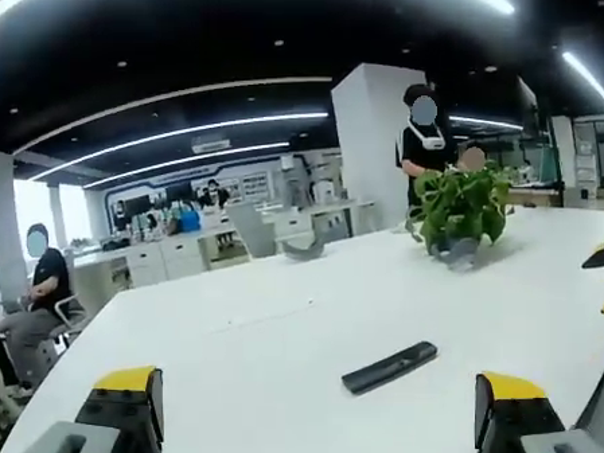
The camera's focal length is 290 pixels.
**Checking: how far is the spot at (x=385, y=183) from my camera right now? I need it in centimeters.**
Relative to the camera, the spot at (x=385, y=183) sits at a depth of 309.8 centimeters.

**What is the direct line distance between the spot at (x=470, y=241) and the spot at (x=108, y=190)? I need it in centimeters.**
From the spot at (x=470, y=241) to the spot at (x=108, y=190) it is 621.3 centimeters.

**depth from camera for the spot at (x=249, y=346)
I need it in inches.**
The range from the camera to the spot at (x=249, y=346) is 19.8 inches.

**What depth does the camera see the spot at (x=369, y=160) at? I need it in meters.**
The camera is separated from the spot at (x=369, y=160) by 3.275 meters.

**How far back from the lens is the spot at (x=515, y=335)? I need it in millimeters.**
Measured from the camera, the spot at (x=515, y=335) is 333 millimeters away.

